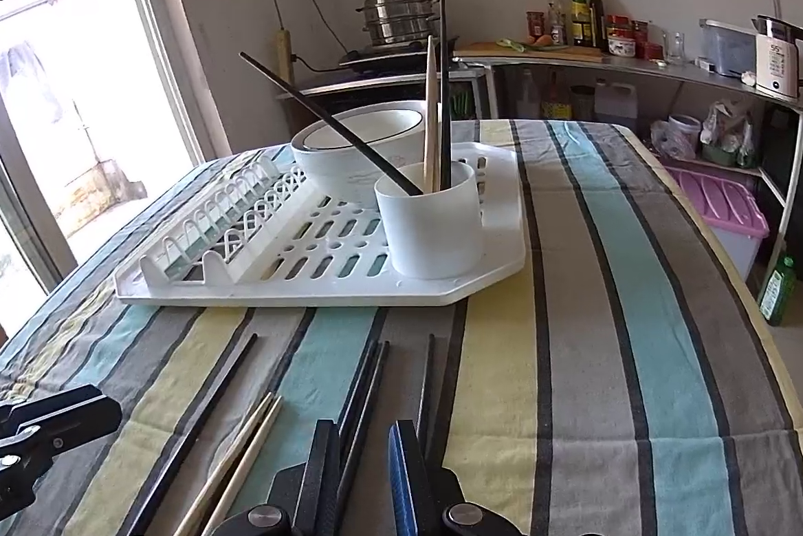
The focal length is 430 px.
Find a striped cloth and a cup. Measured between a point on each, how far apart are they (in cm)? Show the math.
Striped cloth: at (617, 392), depth ≈ 19.3 cm
Cup: at (433, 233), depth ≈ 25.6 cm
Gap across the image ≈ 12.9 cm
Depth gap = 25.6 - 19.3 = 6.3 cm
Straight-line distance = √(gap across the image² + depth gap²) = √(12.9² + 6.3²) = 14.4 cm
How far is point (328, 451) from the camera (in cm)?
10.3
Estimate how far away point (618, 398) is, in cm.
19.0
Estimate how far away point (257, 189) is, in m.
0.497
